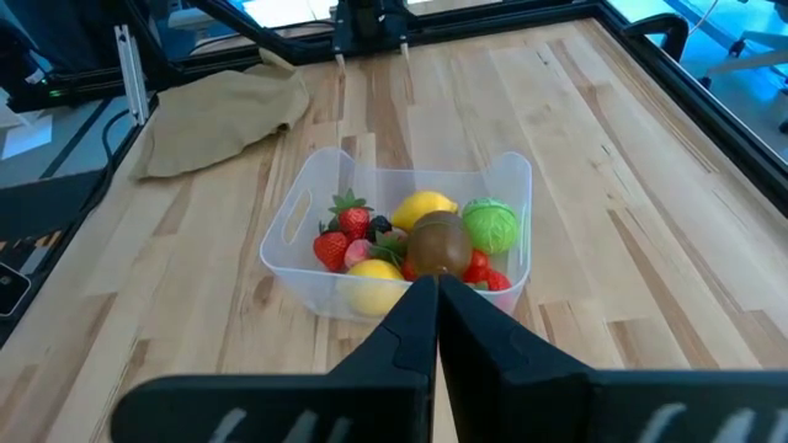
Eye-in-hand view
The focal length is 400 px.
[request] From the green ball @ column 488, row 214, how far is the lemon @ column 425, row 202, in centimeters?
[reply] Roughly 6.1 cm.
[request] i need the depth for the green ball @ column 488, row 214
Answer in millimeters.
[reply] Roughly 333 mm from the viewpoint.
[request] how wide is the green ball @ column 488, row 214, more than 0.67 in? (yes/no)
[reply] yes
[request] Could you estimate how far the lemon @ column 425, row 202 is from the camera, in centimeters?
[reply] I'd estimate 36.7 cm.
